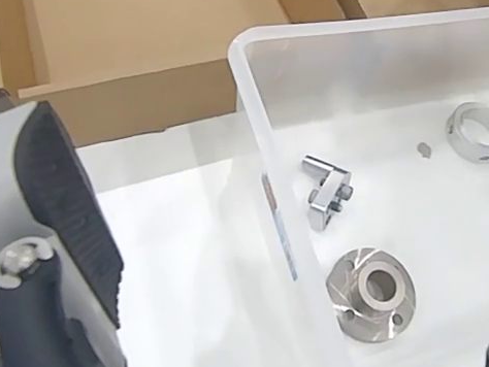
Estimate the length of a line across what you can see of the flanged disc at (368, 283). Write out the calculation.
Physical size ~ 5.6 cm
Edges: (357, 250), (388, 339)
Size in pixels = sqrt((388 - 357)**2 + (339 - 250)**2) = 94 px
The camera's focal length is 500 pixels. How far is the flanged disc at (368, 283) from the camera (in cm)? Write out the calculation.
Distance from the camera = focal length * physical size / size in pixels = 500 * 5.6 / 94 = 29.8 cm
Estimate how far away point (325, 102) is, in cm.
37.2
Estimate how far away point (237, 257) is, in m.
0.312
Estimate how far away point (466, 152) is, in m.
0.384
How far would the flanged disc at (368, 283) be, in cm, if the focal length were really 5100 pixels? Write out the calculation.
Distance from the camera = focal length * physical size / size in pixels = 5100 * 5.6 / 94 = 303.8 cm
